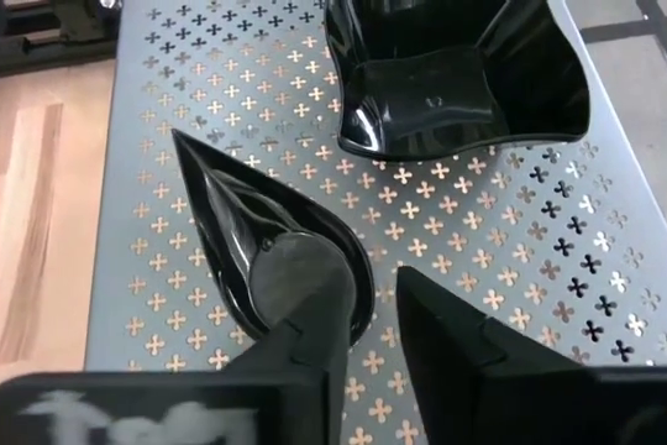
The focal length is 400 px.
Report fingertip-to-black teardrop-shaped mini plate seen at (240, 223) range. Around 0.056 meters.
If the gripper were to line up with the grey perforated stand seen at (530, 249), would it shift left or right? Right.
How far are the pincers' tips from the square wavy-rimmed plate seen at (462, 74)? Around 0.114 meters.
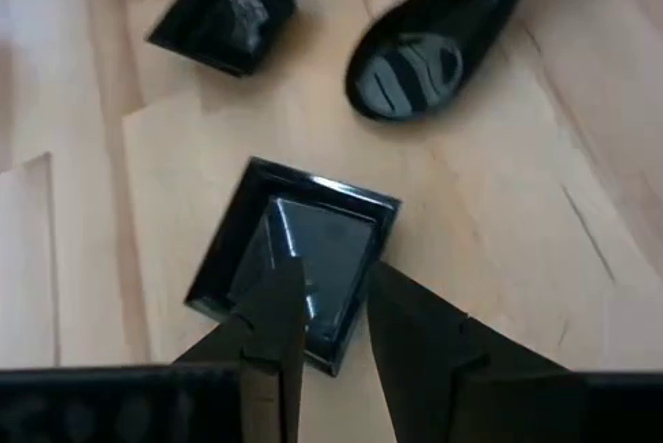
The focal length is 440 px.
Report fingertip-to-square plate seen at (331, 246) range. Around 0.057 meters.
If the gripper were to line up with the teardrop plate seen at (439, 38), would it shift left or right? Right.
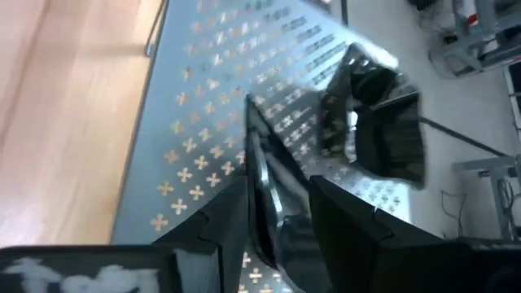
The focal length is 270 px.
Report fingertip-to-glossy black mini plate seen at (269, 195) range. Around 0.015 meters.
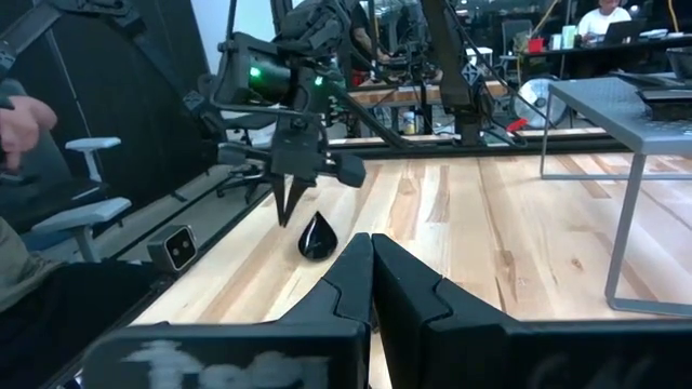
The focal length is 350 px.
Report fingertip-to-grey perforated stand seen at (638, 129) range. Around 0.274 meters.
